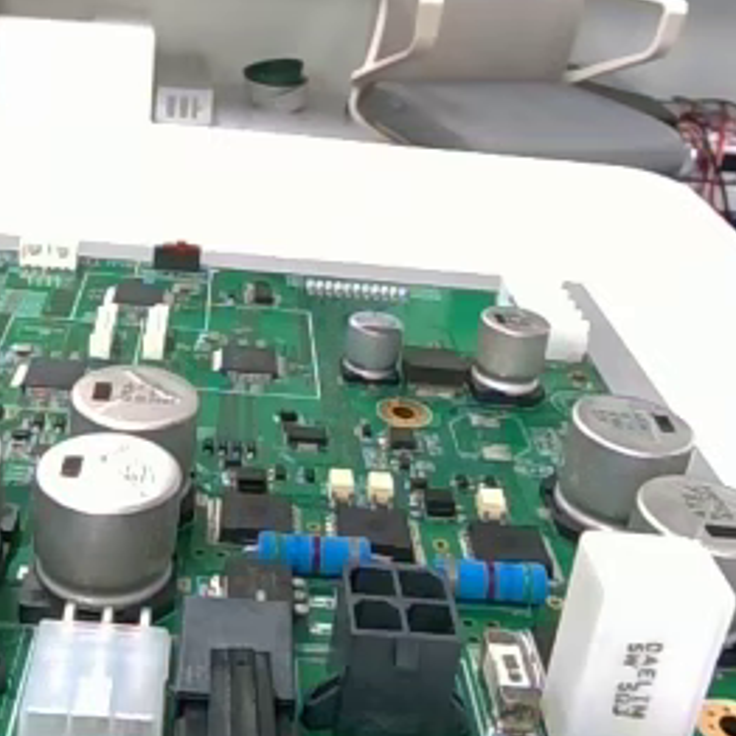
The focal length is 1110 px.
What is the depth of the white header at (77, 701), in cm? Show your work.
Actual span ≈ 1.5 cm
Edge pixels: (21, 696), (163, 709)
Apparent span = √((163 - 21)² + (709 - 696)²) = 143 px
Distance from the camera = focal length × actual span / apparent span = 1110 × 1.5 / 143 = 11.6 cm
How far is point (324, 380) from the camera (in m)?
0.204
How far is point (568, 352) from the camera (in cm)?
21.6
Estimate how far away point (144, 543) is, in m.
0.139
